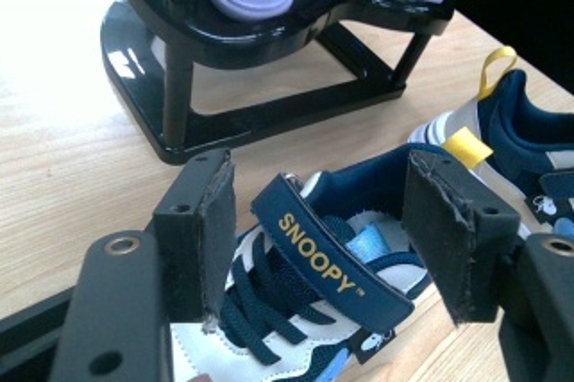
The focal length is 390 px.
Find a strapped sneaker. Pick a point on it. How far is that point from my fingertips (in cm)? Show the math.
Where the fingertips would meet: pixel (329, 192), depth ≈ 11.2 cm
Strapped sneaker: pixel (328, 279), depth ≈ 15.3 cm
Ahead = object depth - fingertip depth = 15.3 - 11.2 = 4.1 cm
Right of the fingertips ≈ 0.3 cm
Down from the fingertips ≈ 3.5 cm
Straight-line distance = √(ahead² + right² + down²) = √(4.1² + 0.3² + 3.5²) = 5.4 cm
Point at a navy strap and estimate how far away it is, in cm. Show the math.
Location: (354, 290)
Edge pixels: (260, 195), (394, 327)
Size in pixels = √((394 - 260)² + (327 - 195)²) = 188 px
Actual size ≈ 8.1 cm
Distance = focal length · actual size / size in pixels = 390 · 8.1 / 188 = 16.8 cm
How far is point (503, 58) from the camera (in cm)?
27.7
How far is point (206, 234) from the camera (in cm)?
8.2
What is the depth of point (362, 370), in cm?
22.1
